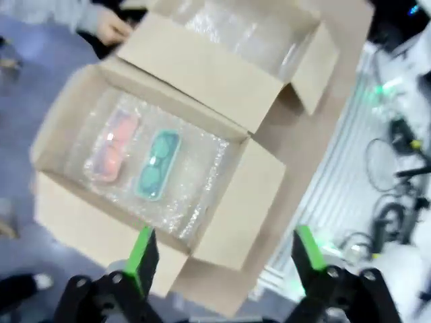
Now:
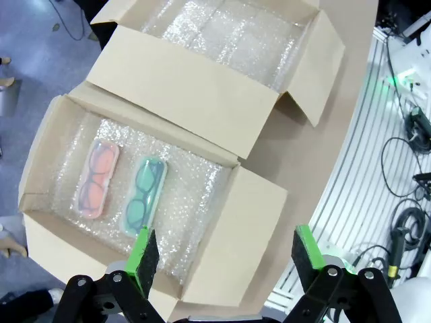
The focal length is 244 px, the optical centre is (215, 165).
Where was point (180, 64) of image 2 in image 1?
[205, 50]
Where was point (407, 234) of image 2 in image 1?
[388, 225]
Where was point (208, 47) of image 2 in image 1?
[223, 41]
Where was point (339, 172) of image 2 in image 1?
[327, 163]
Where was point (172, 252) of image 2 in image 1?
[180, 216]
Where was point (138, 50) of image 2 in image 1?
[168, 35]
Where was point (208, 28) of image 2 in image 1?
[223, 26]
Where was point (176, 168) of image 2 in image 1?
[190, 141]
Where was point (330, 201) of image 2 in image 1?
[319, 188]
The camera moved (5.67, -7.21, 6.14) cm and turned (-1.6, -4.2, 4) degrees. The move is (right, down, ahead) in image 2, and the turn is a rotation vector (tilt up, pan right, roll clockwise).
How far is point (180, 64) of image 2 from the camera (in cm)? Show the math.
Match in image 1: (205, 50)
Lens distortion: too large to triangulate
Depth by eye ≈ 39.6 cm
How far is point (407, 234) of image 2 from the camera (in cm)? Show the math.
Match in image 1: (388, 225)
Lens distortion: too large to triangulate
Depth by eye ≈ 62.7 cm
